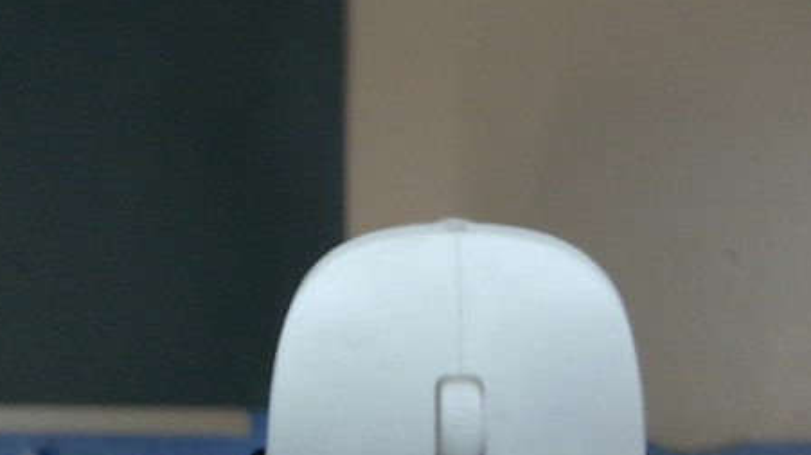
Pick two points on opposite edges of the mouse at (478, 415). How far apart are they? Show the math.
Real size ≈ 5.7 cm
Edge pixels: (268, 415), (642, 415)
Apparent size = 642 - 268 = 374 px
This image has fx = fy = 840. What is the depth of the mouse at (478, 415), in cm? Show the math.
Distance = focal length × real size / apparent size = 840 × 5.7 / 374 = 12.8 cm
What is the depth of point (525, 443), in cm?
12.4
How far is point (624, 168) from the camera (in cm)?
21.2
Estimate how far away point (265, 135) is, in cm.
20.6
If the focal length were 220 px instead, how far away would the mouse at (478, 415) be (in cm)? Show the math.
Distance = focal length × real size / apparent size = 220 × 5.7 / 374 = 3.4 cm
